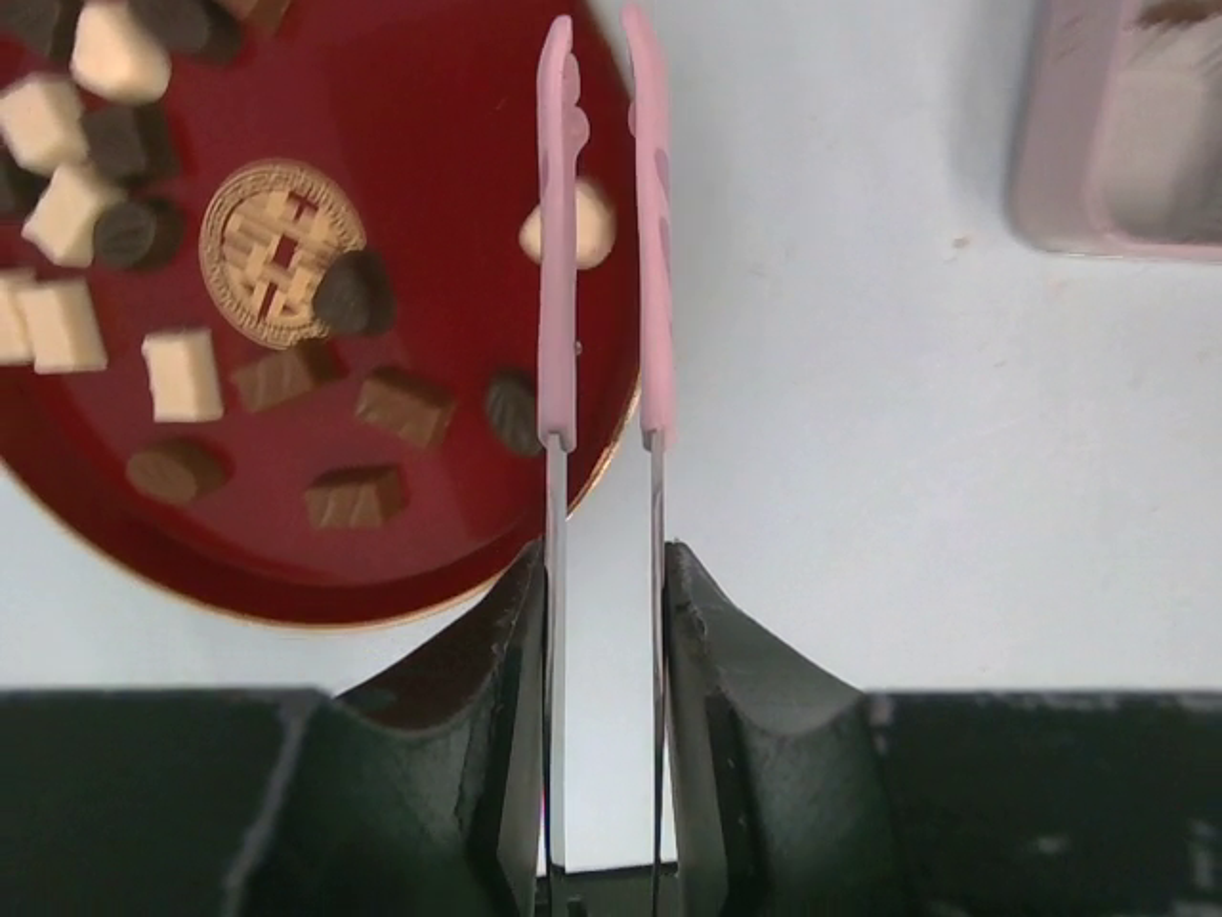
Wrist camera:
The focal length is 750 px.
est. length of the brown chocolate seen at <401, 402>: 0.035 metres.
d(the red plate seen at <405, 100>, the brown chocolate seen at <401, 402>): 0.110 metres.
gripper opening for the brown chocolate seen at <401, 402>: 0.024 metres.
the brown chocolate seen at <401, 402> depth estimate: 0.285 metres.
